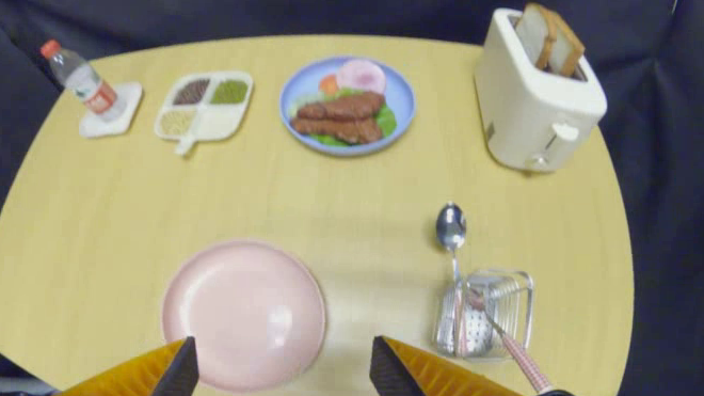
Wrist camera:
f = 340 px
Please compute the straight-line distance between point (166,337) and point (266,345). (Unit: mm) -> ~125mm
Please verify whether the lens is less than 800mm from point (230,367). Yes or no? -> yes
Please tell me whether point (217,97) or point (166,337) is farther from the camera. -> point (217,97)
Next: point (51,185) or point (266,345), which is closer to the camera? -> point (266,345)
Work out how far point (299,377) is from the camera's viewpoint. (Unit: mm) -> ~353mm
what is distance of point (529,37) to the camera
(Unit: mm) -> ~380mm
